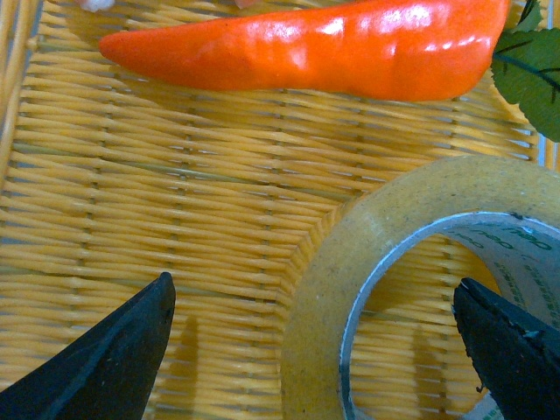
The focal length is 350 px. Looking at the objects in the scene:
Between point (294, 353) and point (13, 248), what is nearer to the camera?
point (294, 353)

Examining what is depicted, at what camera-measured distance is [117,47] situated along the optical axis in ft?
0.405

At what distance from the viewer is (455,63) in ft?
0.376

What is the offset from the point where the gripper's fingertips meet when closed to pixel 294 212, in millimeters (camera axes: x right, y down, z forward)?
(-3, -22, 36)

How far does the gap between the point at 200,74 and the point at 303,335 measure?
9.6 cm

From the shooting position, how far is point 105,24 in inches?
5.44

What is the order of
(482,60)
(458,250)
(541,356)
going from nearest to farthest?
(541,356) < (482,60) < (458,250)

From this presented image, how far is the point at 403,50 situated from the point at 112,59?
10.4cm

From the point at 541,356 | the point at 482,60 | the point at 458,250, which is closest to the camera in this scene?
the point at 541,356

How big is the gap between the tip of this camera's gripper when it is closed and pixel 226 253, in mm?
44

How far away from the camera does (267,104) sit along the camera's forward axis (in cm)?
14.1

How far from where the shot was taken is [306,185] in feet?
0.458

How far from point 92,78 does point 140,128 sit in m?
0.028

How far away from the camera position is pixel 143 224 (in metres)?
0.132

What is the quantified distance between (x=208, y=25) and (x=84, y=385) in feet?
0.366

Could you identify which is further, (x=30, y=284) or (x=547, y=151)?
(x=547, y=151)

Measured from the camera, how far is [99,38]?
0.138 m

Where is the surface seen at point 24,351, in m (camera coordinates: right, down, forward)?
(-0.091, 0.049, 0.123)

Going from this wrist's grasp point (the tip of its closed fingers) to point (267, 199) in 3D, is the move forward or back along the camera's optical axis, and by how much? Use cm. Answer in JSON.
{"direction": "forward", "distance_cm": 3.6}

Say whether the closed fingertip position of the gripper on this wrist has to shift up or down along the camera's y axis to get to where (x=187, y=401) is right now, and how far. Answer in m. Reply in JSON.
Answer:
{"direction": "down", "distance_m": 0.046}

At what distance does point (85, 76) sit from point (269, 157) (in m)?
0.079

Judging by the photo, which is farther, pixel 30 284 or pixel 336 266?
pixel 30 284

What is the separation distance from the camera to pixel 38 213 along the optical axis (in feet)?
0.424

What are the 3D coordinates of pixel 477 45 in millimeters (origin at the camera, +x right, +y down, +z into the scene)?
(64, -55, 111)

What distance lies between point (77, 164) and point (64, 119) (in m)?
0.019

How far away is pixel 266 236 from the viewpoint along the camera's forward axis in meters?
0.135

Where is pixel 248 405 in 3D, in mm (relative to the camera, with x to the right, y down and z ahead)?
(-11, 70, 127)
